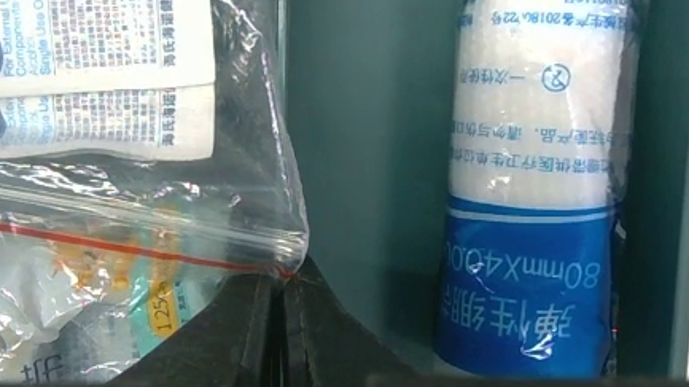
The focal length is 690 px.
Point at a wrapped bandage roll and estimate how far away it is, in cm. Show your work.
Position in the image: (535, 166)
Opposite edges: (453, 115), (629, 140)
Apparent size = sqrt((629 - 453)**2 + (140 - 115)**2) = 178 px
Actual size ~ 3.2 cm
Depth = focal length * actual size / apparent size = 690 * 3.2 / 178 = 12.4 cm
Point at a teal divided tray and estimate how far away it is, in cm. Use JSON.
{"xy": [369, 39], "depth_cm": 16.0}
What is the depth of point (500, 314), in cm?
12.2
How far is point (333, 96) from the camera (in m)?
0.16
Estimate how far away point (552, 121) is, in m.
0.12
